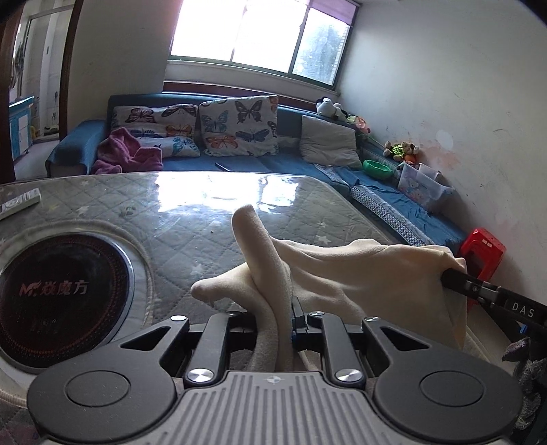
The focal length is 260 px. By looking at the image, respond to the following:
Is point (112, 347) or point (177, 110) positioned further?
point (177, 110)

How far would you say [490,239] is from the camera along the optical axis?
1245mm

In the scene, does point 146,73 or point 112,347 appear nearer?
point 112,347

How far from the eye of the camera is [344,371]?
6.4cm

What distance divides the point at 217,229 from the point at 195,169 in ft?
3.643

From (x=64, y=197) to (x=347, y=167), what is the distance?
205.0 cm

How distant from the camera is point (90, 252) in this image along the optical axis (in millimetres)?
293

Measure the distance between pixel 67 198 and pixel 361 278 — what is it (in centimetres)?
52.0

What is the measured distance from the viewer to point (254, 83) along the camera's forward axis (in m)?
2.318

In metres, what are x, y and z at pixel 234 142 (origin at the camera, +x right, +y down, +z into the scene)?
(-0.293, -0.705, 1.718)

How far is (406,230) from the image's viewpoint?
4.619 feet

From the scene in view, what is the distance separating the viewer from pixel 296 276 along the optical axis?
0.194 meters

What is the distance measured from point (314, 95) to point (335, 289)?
3077mm

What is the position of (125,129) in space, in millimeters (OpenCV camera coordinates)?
(-900, -665, 1221)

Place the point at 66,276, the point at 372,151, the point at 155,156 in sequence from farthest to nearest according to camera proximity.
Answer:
1. the point at 372,151
2. the point at 155,156
3. the point at 66,276

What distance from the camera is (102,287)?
0.258 meters

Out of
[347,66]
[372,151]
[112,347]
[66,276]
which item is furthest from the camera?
[347,66]

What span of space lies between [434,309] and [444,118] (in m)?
2.269

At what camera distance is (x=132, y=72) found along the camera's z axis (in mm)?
1324

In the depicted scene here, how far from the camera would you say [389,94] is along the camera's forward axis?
6.950 ft

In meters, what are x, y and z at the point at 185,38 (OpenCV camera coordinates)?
(-0.910, -2.030, 1.829)

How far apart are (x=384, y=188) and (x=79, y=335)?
2.042 metres

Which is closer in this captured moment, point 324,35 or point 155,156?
point 155,156
